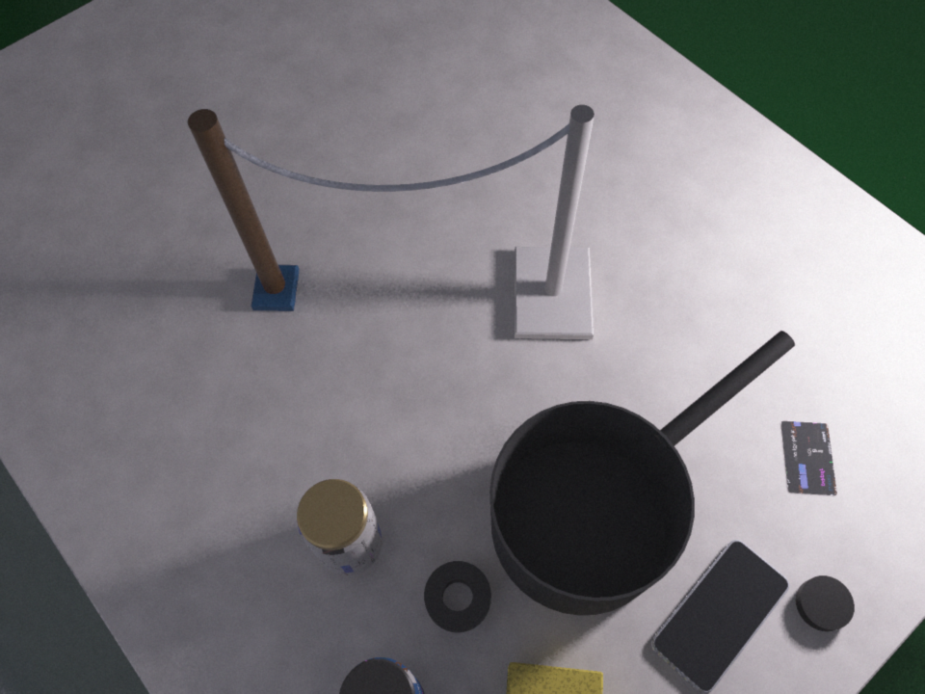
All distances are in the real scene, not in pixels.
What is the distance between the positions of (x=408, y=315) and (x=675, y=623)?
46.9cm

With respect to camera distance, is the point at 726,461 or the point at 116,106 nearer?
the point at 726,461

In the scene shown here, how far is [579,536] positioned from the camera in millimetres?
895

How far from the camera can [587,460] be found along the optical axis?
933 mm

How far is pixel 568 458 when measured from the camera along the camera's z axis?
0.935m

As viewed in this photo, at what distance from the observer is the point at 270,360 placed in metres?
1.000

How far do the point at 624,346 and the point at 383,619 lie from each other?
42.5cm

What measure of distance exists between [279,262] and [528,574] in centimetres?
52.7

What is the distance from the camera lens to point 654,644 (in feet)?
2.761

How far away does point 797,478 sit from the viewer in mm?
923

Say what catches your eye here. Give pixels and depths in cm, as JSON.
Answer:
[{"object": "card", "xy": [808, 458], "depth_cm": 93.3}, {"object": "pot", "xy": [601, 495], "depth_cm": 91.5}]

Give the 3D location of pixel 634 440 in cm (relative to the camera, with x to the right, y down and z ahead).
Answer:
(18.5, 10.0, 88.2)

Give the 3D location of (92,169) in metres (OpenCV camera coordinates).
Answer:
(-0.511, -0.246, 1.133)

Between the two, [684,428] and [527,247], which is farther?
[527,247]

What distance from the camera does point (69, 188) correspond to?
1.119 m

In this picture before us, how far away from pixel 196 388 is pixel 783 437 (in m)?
0.694

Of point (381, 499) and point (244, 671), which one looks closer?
point (244, 671)

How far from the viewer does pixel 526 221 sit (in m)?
1.083
